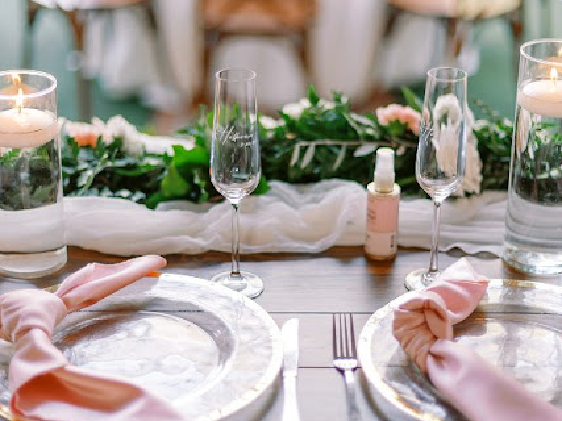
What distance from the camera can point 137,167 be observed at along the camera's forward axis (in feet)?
5.24

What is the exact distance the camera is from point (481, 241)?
1456 mm

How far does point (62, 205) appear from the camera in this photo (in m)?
1.37

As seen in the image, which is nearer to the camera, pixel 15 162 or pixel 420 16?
pixel 15 162

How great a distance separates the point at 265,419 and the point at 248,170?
0.32 metres

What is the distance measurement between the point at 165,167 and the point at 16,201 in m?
0.31

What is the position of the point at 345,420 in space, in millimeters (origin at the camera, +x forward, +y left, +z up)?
(1081, -66, -216)

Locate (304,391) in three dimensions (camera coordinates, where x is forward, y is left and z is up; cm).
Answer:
(113, -3, -19)

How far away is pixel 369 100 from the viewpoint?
3661mm

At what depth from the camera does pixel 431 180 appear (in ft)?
4.18

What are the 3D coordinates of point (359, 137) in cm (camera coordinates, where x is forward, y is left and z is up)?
(160, -12, 11)

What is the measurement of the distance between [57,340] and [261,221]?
1.22 ft

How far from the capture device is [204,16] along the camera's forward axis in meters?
3.24

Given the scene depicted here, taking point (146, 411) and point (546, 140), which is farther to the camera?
point (546, 140)

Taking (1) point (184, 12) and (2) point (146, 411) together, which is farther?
(1) point (184, 12)

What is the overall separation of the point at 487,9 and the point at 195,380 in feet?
8.07

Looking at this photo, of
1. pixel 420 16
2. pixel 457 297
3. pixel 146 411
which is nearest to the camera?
pixel 146 411

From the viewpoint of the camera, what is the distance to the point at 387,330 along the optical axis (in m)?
1.21

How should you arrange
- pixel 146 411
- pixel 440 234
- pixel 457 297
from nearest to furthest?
pixel 146 411 → pixel 457 297 → pixel 440 234

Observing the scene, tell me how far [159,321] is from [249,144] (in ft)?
0.77

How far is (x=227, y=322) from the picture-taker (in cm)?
123

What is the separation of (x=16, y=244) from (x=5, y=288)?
61 mm

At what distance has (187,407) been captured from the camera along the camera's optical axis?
1077 mm
